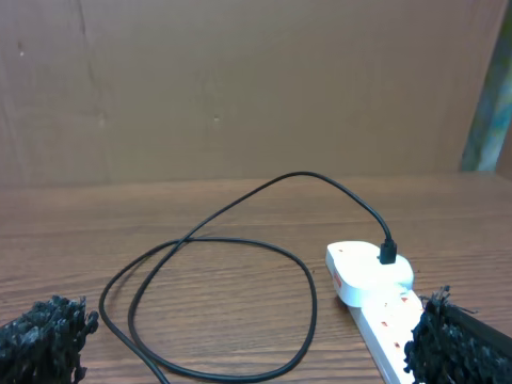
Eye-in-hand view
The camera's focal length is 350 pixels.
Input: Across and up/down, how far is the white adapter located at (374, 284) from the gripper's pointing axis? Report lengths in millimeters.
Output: You'd move 106 millimeters to the right and 131 millimeters down.
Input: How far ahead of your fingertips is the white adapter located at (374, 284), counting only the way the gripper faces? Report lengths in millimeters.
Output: The white adapter is 173 millimeters ahead.
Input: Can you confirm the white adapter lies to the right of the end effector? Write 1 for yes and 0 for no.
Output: 1
